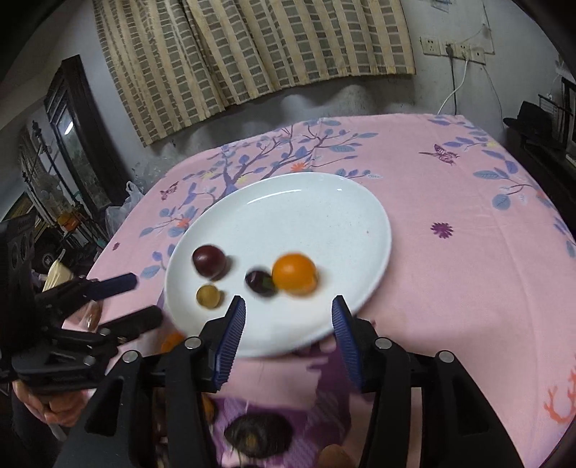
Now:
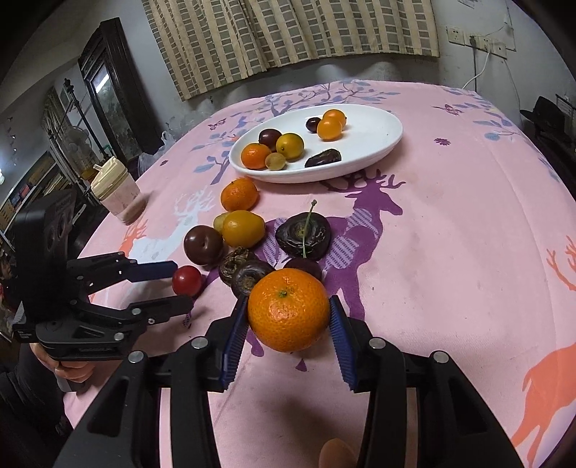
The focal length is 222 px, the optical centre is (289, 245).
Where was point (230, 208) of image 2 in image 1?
hidden
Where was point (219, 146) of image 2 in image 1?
[166, 234]
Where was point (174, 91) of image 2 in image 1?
[135, 136]
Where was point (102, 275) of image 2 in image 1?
moved
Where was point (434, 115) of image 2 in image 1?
[424, 168]
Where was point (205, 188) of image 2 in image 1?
hidden
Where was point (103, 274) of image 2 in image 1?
moved
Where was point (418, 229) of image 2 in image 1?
hidden
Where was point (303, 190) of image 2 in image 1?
hidden
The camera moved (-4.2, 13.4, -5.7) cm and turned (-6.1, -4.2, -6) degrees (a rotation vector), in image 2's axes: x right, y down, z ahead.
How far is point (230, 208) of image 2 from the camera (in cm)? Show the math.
Match in image 1: hidden, so can't triangulate
Depth by eye ≈ 24.6 cm
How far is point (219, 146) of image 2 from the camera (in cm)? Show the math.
Match in image 1: (166, 234)
Lens distortion: too large to triangulate
Depth by eye ≈ 43.3 cm
